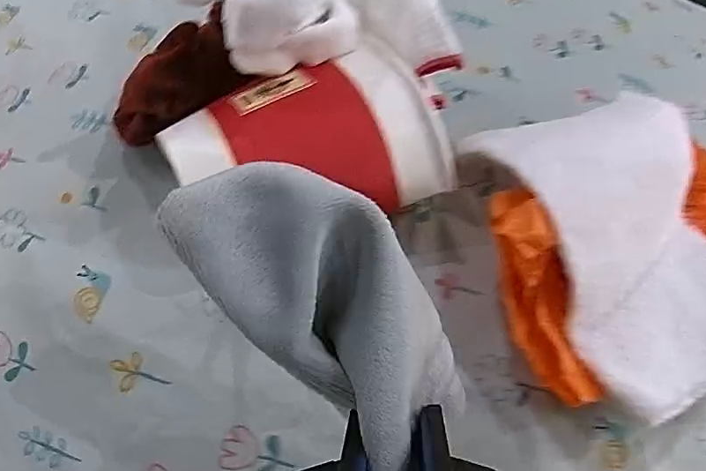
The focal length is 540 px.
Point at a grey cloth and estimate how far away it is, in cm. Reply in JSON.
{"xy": [296, 257], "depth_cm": 10.2}
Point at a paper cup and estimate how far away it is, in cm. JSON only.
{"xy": [355, 117], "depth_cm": 17.4}
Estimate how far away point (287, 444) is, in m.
0.16
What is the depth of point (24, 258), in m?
0.17
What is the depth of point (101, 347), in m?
0.17
